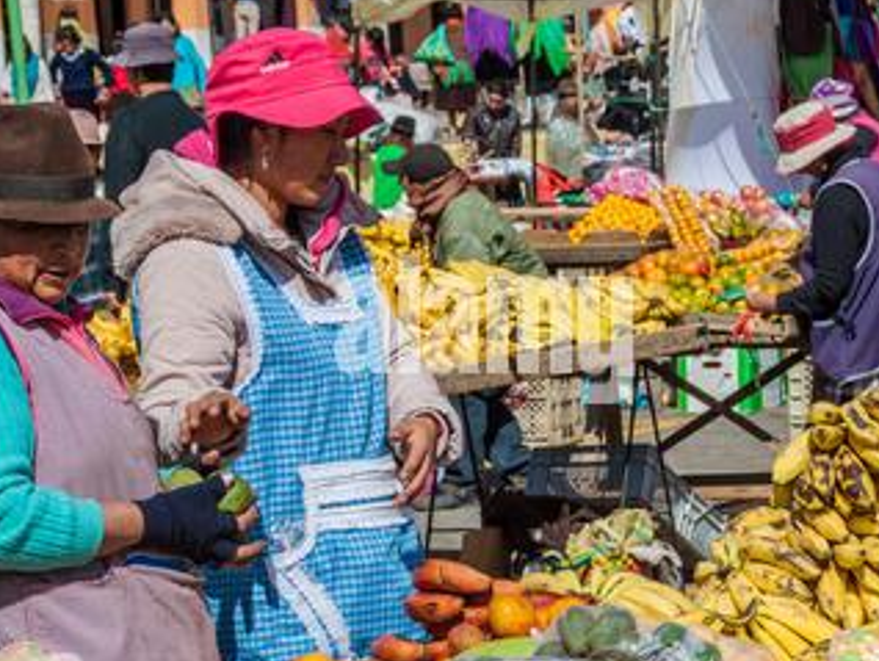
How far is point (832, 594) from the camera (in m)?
5.38
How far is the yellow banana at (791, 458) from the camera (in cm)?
580.1
